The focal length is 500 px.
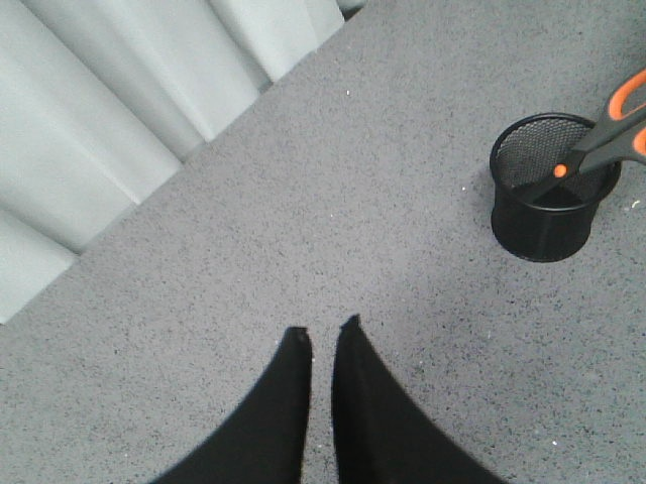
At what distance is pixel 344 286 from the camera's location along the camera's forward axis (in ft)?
1.542

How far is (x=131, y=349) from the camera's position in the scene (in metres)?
0.492

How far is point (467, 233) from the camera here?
466 millimetres

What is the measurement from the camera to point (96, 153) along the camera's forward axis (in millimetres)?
494

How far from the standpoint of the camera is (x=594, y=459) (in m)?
0.358

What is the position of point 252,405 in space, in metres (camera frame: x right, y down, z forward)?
(-0.011, 0.029, 0.079)

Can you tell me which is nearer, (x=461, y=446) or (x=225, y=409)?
(x=461, y=446)

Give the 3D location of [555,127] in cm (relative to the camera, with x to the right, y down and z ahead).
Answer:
(18.2, -7.4, 39.4)

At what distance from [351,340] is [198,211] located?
18.69 inches

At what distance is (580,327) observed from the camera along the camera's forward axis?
40.3cm

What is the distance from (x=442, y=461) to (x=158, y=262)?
19.96 inches

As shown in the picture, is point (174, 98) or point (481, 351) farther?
point (174, 98)

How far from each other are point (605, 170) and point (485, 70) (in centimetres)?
22.2

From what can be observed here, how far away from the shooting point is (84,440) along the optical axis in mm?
458

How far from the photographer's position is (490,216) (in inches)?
18.43

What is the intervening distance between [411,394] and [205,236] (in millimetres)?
268

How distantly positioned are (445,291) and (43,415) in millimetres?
397

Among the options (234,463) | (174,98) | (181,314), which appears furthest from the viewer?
(174,98)

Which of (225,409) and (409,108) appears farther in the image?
(409,108)

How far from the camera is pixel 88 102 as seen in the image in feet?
1.517

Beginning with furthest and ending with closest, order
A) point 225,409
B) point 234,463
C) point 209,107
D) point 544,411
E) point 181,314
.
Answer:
point 209,107, point 181,314, point 225,409, point 544,411, point 234,463

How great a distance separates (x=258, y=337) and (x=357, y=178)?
0.191 m

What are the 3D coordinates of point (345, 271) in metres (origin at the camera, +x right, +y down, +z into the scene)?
(0.021, 0.048, 0.477)
